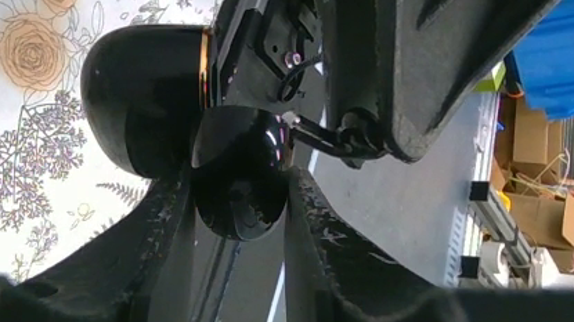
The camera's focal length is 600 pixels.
Query: In the real world, how wide is the tiny black earbud at [241, 158], in millimeters? A rough figure will do. Don't use digits.
Result: Nineteen millimetres
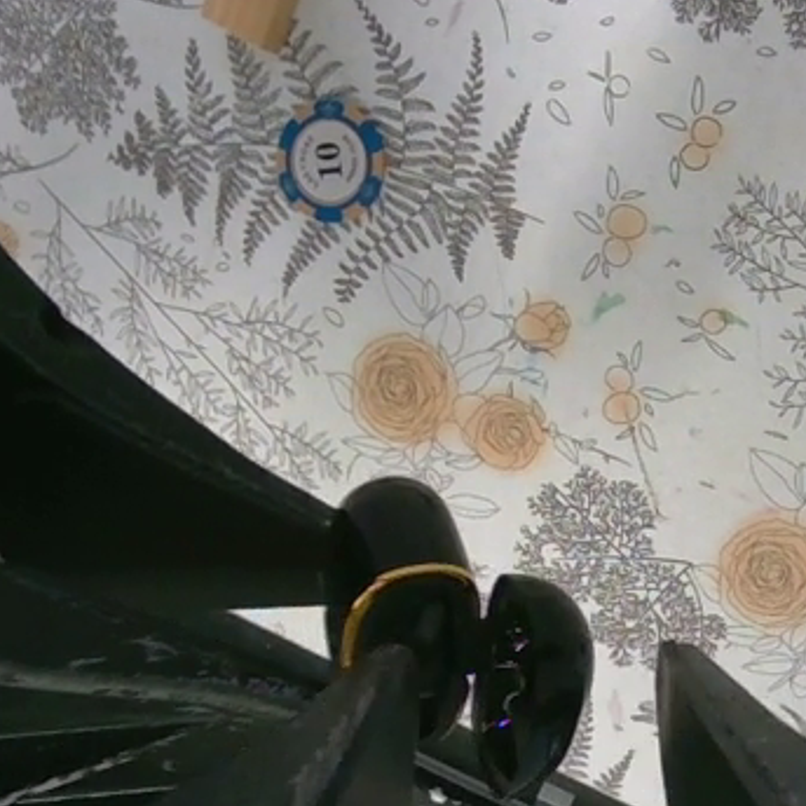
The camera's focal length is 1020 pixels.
Query: In the real world, how wide is the blue poker chip at [336, 141], in millimeters? A rough figure will do. Don't use digits.
Result: Thirty-nine millimetres
